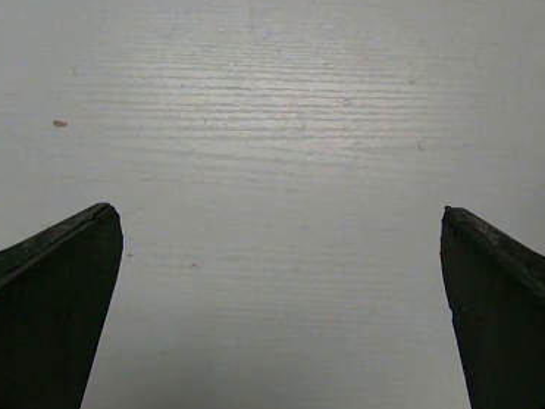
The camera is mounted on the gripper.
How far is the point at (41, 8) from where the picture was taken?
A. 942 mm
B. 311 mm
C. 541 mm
B. 311 mm
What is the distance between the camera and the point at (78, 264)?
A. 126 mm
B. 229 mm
A. 126 mm
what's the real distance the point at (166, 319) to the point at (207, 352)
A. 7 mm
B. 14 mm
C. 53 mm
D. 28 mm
D. 28 mm
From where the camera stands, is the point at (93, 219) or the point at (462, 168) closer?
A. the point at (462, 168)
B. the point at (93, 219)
B. the point at (93, 219)
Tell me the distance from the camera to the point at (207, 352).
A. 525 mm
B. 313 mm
B. 313 mm
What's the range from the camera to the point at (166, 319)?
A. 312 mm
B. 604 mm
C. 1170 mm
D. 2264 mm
A. 312 mm
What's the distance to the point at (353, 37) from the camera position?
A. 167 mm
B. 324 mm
B. 324 mm
